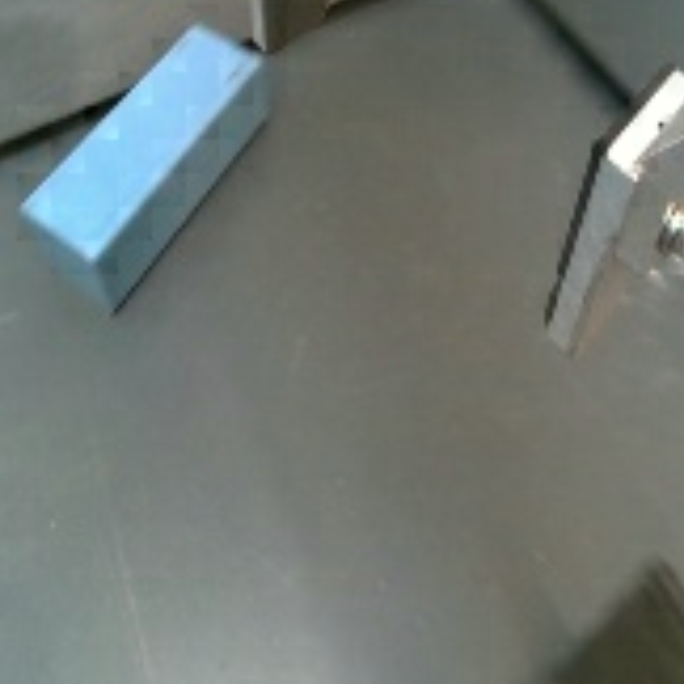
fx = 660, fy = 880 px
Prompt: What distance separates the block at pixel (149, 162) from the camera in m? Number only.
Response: 0.259

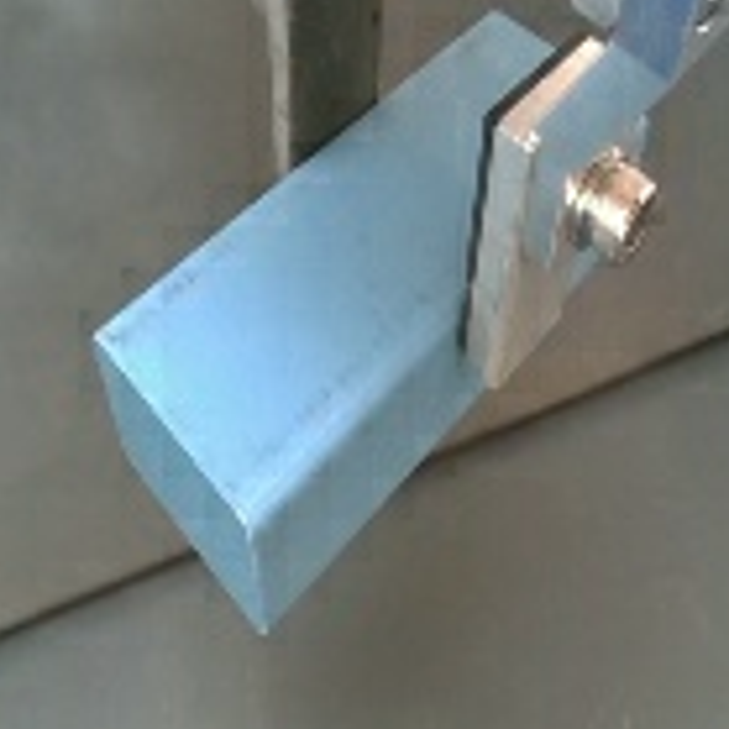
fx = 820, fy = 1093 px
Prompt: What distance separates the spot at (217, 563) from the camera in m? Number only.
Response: 0.135

